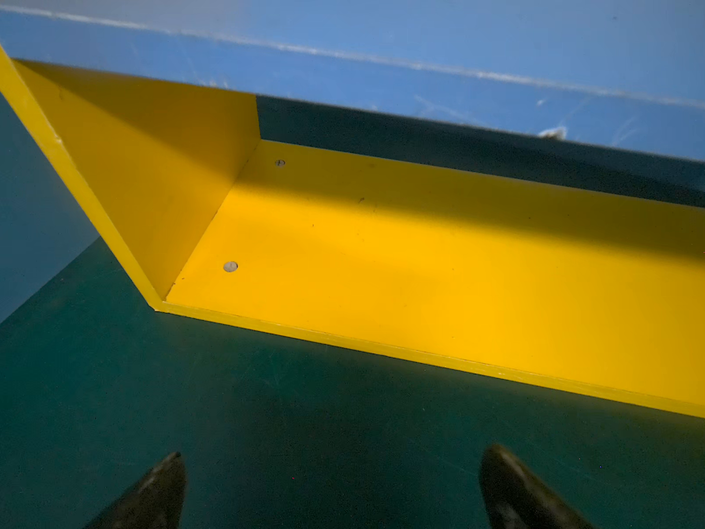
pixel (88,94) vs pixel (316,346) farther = pixel (316,346)
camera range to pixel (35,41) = 82 millimetres
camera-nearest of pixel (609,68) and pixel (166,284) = pixel (609,68)
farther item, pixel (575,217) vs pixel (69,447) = pixel (575,217)
